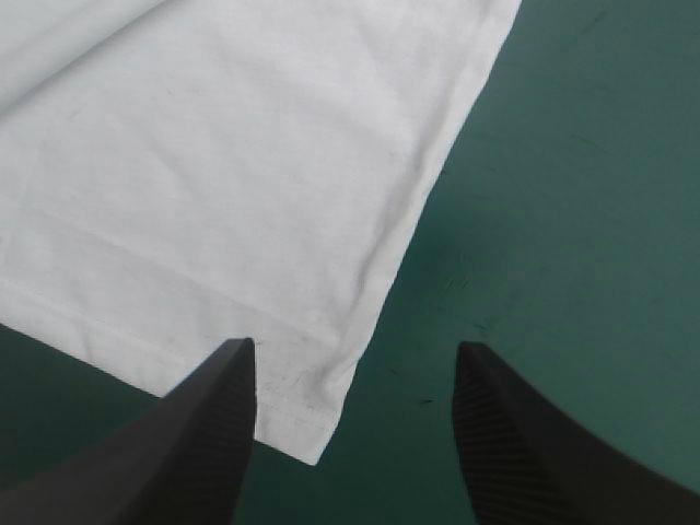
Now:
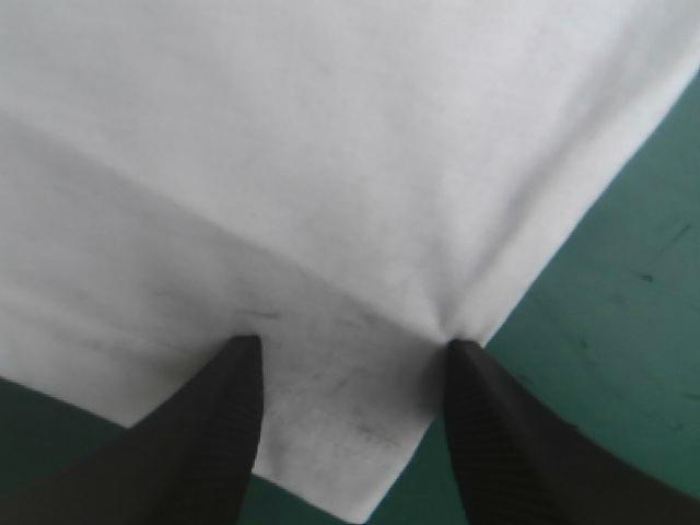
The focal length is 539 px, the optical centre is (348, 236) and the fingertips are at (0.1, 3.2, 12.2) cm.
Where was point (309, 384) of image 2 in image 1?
[280, 383]
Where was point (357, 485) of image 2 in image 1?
[308, 440]
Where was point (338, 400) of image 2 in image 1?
[295, 391]
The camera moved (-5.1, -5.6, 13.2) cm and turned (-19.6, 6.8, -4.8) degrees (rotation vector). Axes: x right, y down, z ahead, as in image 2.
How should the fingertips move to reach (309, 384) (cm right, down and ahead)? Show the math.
In image 1: (280, 383)
Lens distortion: small
With the camera's turn undone = (280, 383) rotated by (19.6, -6.8, 4.8) degrees = (212, 187)
Parallax in y = 187 - 384 = -197 px
Pixels from centre = 187 - 236 = -49 px
Depth = (focal length * move down - pixels from centre * move ahead) / parallax = (539 * (-5.6) - (-49) * 13.2) / (-197) = (-3018.4 - (-646.8)) / (-197) = -2371.6 / (-197) = 12.0 cm
Right of the camera = (x - centre x) * depth / focal length = (309 - 348) * 12.0 / 539 = -0.9 cm
Down from the camera = (y - centre y) * depth / focal length = (384 - 236) * 12.0 / 539 = 3.3 cm
From the fingertips = (right, down, depth) - fingertips = (-0.9, 3.3, 12.0) - (0.1, 3.2, 12.2) = (-1.0, 0.1, -0.2) cm
Between the fingers? yes
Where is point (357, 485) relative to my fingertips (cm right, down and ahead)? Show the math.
In image 1: (308, 440)
Lens distortion: small
With the camera's turn undone = (308, 440) rotated by (19.6, -6.8, 4.8) degrees = (238, 242)
Parallax in y = 242 - 485 = -243 px
Pixels from centre = 242 - 236 = 6 px
Depth = (focal length * move down - pixels from centre * move ahead) / parallax = (539 * (-5.6) - 6 * 13.2) / (-243) = (-3018.4 - 79.2) / (-243) = -3097.6 / (-243) = 12.7 cm
Right of the camera = (x - centre x) * depth / focal length = (357 - 348) * 12.7 / 539 = 0.2 cm
Down from the camera = (y - centre y) * depth / focal length = (485 - 236) * 12.7 / 539 = 5.9 cm
From the fingertips = (right, down, depth) - fingertips = (0.2, 5.9, 12.7) - (0.1, 3.2, 12.2) = (0.1, 2.7, 0.5) cm
Between the fingers? no
